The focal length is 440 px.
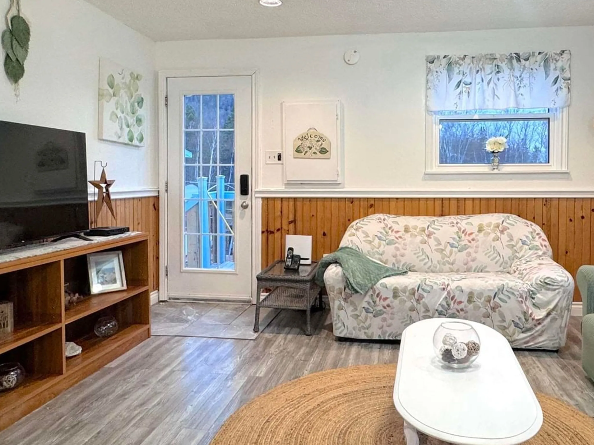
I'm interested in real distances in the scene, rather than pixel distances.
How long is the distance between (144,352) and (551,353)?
8.84ft

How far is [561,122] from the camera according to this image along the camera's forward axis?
343 cm

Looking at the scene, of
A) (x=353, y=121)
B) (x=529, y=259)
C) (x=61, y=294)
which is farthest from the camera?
(x=353, y=121)

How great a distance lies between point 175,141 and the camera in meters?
4.18

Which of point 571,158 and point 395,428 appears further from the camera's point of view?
point 571,158

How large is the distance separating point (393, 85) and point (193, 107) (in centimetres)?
187

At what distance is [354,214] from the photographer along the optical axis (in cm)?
392

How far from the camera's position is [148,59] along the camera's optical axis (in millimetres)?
4042

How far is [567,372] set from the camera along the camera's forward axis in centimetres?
258

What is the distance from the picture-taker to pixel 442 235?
11.2 feet

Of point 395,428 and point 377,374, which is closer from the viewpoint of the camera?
point 395,428

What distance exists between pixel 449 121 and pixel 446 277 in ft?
4.74

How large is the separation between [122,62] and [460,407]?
3.54m

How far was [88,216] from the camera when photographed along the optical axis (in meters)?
2.98

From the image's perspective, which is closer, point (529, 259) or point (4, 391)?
point (4, 391)

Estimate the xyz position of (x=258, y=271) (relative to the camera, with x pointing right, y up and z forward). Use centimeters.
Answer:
(-33, -44, 417)

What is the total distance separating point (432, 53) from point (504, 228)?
1.61 meters

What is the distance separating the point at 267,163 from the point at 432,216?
5.12ft

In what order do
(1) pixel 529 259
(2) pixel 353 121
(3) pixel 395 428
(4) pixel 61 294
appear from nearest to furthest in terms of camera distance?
(3) pixel 395 428 → (4) pixel 61 294 → (1) pixel 529 259 → (2) pixel 353 121

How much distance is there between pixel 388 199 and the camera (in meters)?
3.84

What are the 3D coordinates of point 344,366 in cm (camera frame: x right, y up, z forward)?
(30, -87, 276)

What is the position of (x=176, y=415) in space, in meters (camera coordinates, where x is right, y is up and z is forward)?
(-0.57, -0.93, 2.30)

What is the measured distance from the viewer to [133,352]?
10.2 feet
